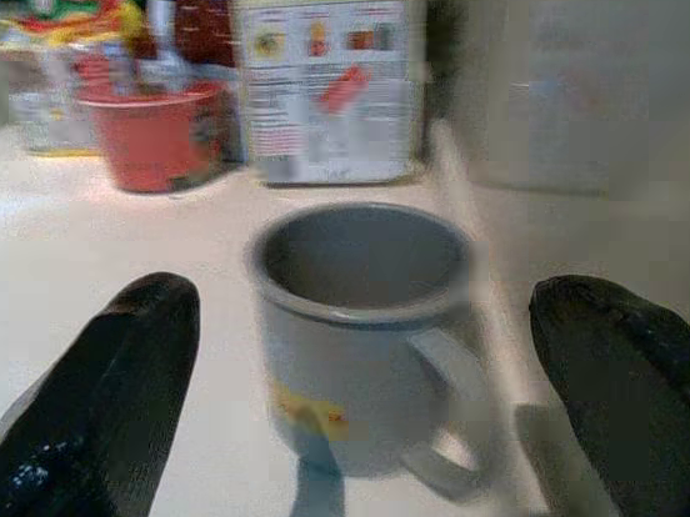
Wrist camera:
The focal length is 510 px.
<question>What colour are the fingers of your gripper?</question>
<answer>Black.</answer>
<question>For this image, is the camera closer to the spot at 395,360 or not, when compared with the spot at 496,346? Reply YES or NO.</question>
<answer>YES</answer>
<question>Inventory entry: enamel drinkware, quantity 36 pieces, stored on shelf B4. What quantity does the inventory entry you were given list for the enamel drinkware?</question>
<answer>36 pieces.</answer>
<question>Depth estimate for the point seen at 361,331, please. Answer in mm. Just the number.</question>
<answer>147</answer>
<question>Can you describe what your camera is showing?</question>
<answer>A grey mug with a yellow label sits on a pale surface between two black gripper fingers, with a red container and some blurry packaging behind it.</answer>
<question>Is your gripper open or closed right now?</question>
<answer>It's open.</answer>
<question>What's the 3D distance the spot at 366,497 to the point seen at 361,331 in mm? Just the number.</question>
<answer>70</answer>
